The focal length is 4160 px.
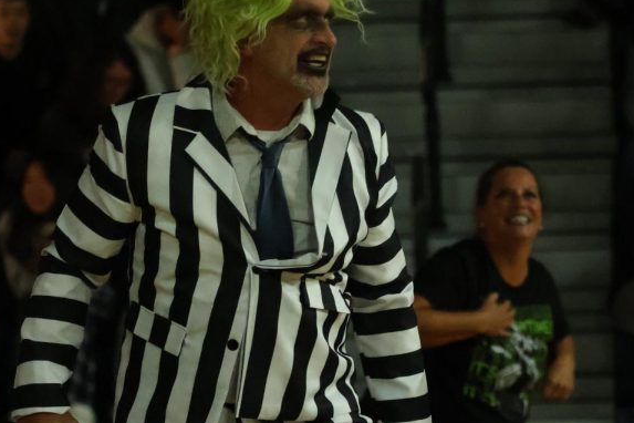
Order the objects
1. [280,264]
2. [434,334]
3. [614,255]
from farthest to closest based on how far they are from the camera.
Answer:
[614,255] → [434,334] → [280,264]

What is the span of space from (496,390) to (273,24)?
137 inches

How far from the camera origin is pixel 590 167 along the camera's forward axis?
61.9 feet

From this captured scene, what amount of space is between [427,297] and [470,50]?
862 centimetres

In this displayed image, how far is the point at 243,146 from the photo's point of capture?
321 inches

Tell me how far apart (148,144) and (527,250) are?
3.92 meters

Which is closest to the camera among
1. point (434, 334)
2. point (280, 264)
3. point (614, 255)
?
point (280, 264)

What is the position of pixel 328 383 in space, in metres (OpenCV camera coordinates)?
(0.02, 0.33, 8.06)

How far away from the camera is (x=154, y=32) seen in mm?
18728

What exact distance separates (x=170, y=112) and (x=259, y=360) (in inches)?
22.3

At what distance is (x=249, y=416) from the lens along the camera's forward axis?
25.8 feet

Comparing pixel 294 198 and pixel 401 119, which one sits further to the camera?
pixel 401 119

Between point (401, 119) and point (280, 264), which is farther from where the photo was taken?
point (401, 119)

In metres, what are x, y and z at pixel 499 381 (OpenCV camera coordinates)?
(0.50, 0.47, 11.46)

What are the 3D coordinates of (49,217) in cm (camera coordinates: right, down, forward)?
(-111, 3, 1722)

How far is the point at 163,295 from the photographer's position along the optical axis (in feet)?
26.3

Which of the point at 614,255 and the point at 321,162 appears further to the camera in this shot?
the point at 614,255

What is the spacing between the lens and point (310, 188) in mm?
8031

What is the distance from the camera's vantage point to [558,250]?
58.5ft

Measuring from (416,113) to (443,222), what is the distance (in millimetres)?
911

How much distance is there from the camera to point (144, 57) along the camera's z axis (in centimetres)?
1856

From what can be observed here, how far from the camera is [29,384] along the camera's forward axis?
807cm

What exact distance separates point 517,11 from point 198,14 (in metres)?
12.0
